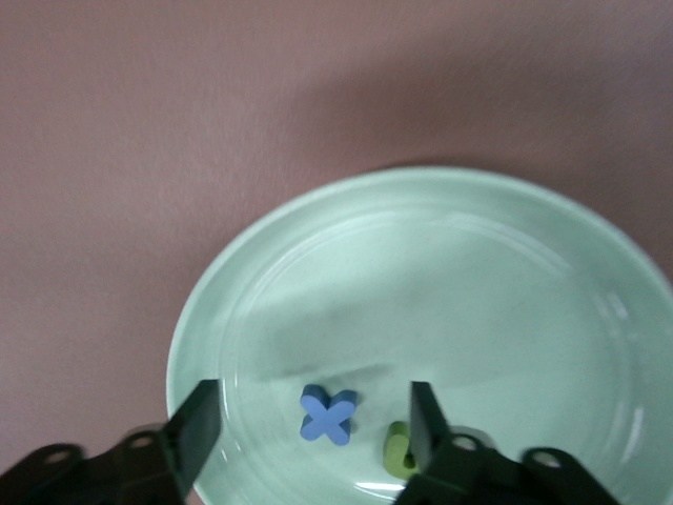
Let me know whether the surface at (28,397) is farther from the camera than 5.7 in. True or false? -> true
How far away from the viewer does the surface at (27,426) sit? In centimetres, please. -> 21.1 cm
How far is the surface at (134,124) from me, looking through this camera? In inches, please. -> 6.3 in
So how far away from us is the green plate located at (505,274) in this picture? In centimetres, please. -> 15.7 cm
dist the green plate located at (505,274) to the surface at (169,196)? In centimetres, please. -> 13.8 cm
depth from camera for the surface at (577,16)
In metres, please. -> 0.135 m
